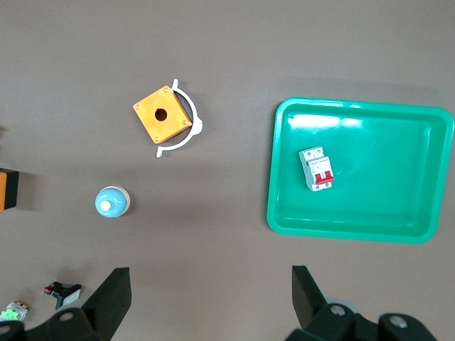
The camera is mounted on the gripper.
Input: If the gripper were to line up with the circuit breaker at pixel (320, 177), would it shift left or right?
Output: Should be right.
Input: What's the camera depth reading for the circuit breaker at pixel (320, 177), in centimetres? No need to be exact.
Output: Close to 48 cm.
Input: quick one: wrist camera frame, up or down for the fingers to point at the circuit breaker at pixel (320, 177)
Output: Needs to go up.
